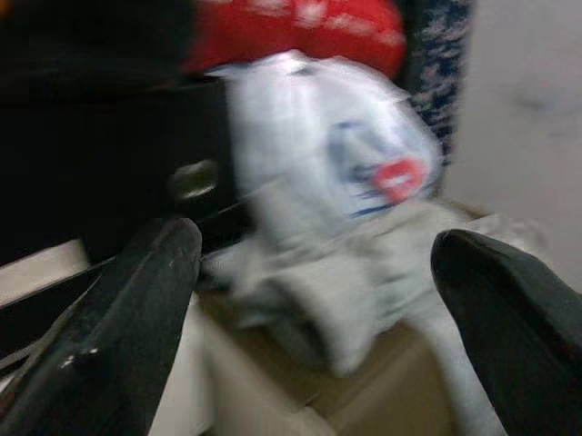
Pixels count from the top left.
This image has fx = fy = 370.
(1) what depth is the spot at 300,164 at
Solution: 328mm
(2) Estimate the camera's range to the spot at 297,123.
Solution: 340mm
(3) i need the depth for the spot at 291,369
Solution: 224mm
(4) Which one's nearer, the spot at 260,171 or the spot at 15,252?
Solution: The spot at 15,252
